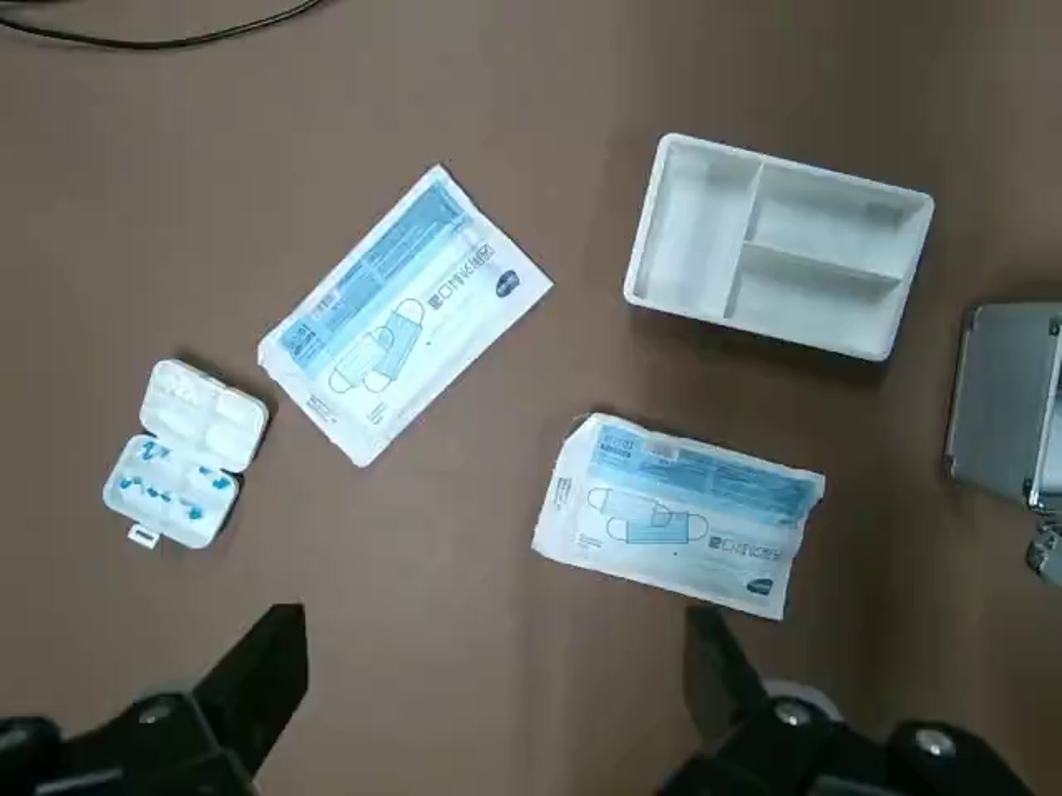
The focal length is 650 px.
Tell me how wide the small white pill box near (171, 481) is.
10.8 cm.

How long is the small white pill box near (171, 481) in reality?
17.6 cm.

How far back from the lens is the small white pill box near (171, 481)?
60.2 cm.

